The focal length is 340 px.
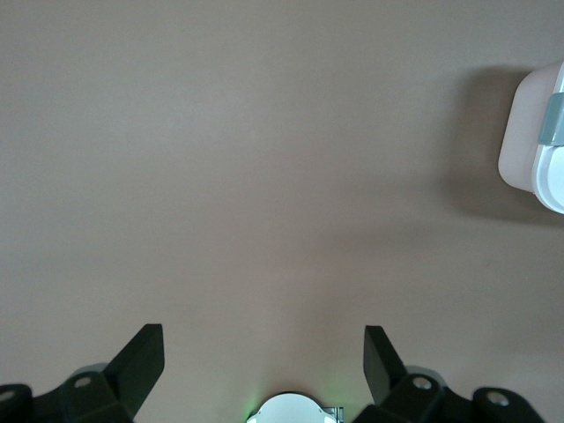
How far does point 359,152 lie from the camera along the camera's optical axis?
0.592 meters

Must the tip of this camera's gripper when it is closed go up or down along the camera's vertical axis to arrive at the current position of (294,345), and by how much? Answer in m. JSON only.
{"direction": "down", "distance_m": 0.195}

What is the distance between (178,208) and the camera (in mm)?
619

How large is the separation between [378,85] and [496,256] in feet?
1.247

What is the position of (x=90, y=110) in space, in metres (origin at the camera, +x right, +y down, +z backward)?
(-0.336, -0.181, -0.586)

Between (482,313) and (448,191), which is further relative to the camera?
(482,313)

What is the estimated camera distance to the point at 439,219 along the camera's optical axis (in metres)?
0.613

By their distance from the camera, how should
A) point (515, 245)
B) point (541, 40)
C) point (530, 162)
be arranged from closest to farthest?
point (530, 162), point (541, 40), point (515, 245)

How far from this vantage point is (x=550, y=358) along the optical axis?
0.664m

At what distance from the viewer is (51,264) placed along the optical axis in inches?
25.47

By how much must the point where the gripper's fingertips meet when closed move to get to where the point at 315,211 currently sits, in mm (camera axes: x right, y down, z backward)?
(66, -68, -450)

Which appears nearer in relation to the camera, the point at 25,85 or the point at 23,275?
the point at 25,85

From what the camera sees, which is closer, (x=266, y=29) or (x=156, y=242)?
(x=266, y=29)

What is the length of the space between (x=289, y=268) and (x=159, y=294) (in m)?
0.255

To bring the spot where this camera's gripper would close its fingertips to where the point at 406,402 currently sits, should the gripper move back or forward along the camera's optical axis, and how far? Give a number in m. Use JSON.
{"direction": "back", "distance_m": 0.069}

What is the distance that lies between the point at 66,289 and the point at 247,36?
0.576 m

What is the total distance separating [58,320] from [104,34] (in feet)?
1.774

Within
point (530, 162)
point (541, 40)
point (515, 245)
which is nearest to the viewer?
point (530, 162)

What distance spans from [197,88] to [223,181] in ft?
0.529

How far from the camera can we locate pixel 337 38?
554 millimetres

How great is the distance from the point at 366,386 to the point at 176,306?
16.23 inches

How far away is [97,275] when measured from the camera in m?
0.650

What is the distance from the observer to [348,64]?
0.562 m

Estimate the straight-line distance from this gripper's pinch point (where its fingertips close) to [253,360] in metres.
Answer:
0.567

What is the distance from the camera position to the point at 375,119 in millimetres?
579

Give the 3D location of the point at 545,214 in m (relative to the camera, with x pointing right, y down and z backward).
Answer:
(0.468, -0.001, -0.606)

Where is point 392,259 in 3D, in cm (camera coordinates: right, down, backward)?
(19.9, 8.2, -63.0)
